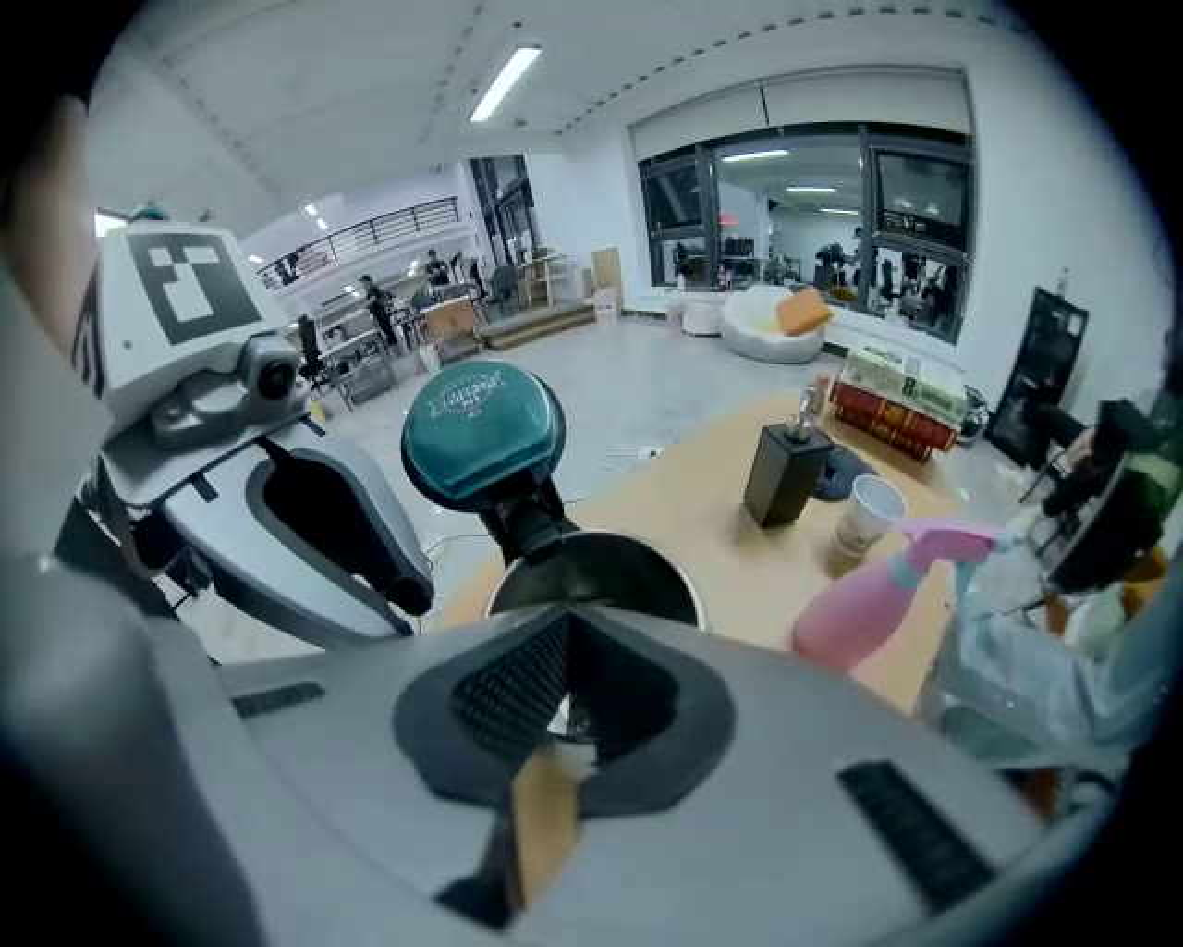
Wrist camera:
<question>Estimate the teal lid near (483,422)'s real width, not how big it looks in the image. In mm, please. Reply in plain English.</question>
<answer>The real width of the teal lid near (483,422) is roughly 82 millimetres.</answer>
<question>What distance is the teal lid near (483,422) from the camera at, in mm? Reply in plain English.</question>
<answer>Looking through the camera, the teal lid near (483,422) is about 135 millimetres away.</answer>
